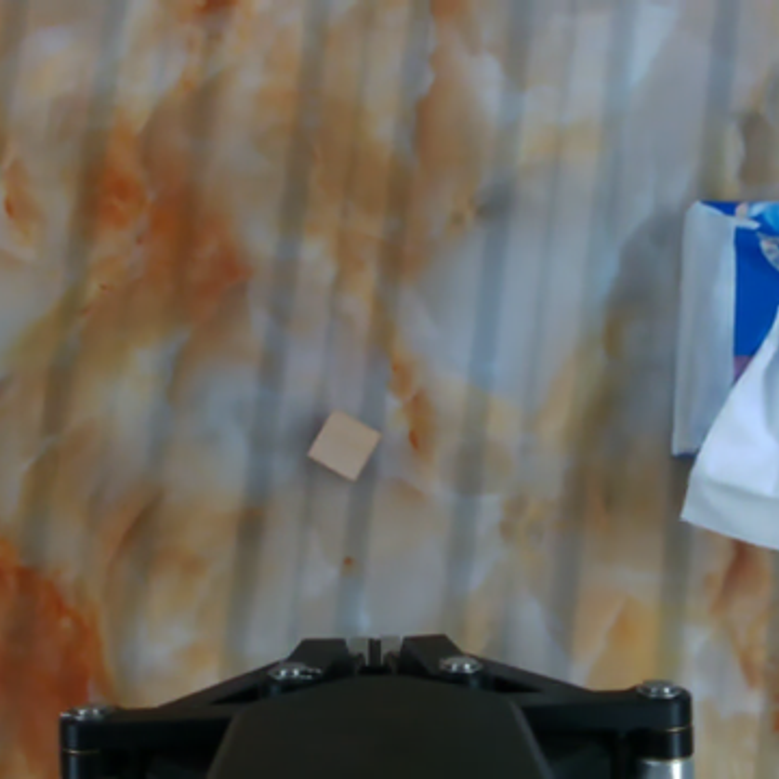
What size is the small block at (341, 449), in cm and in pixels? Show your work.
True span ≈ 2.0 cm
Edges: (331, 467), (358, 420)
Apparent span = sqrt((358 - 331)^2 + (467 - 420)^2) = 54 px
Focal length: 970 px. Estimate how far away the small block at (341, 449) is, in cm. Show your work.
Distance from the camera = focal length * true span / apparent span = 970 * 2.0 / 54 = 35.9 cm
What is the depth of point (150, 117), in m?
0.386
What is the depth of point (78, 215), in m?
0.383
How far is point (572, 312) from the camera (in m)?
0.377
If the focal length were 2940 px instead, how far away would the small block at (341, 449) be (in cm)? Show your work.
Distance from the camera = focal length * true span / apparent span = 2940 * 2.0 / 54 = 108.9 cm
